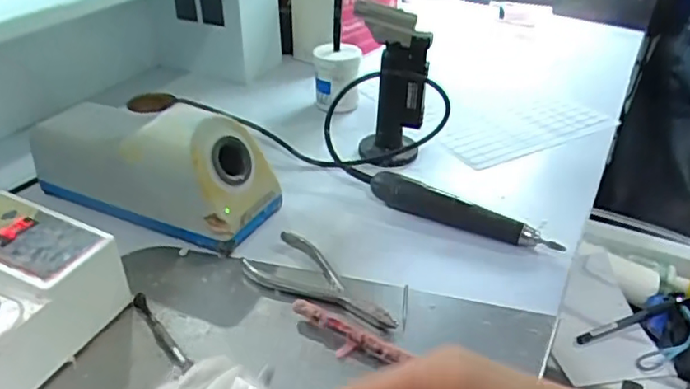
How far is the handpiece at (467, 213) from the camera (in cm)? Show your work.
Endpoints: (371, 178), (565, 250)
Actual size ~ 17.5 cm
Apparent size = sqrt((565 - 371)**2 + (250 - 178)**2) = 207 px
Focal length ~ 590 px
Depth = focal length * actual size / apparent size = 590 * 17.5 / 207 = 49.9 cm
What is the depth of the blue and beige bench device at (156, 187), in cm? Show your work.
Endpoints: (36, 125), (280, 208)
Actual size ~ 22.1 cm
Apparent size = sqrt((280 - 36)**2 + (208 - 125)**2) = 258 px
Depth = focal length * actual size / apparent size = 590 * 22.1 / 258 = 50.5 cm
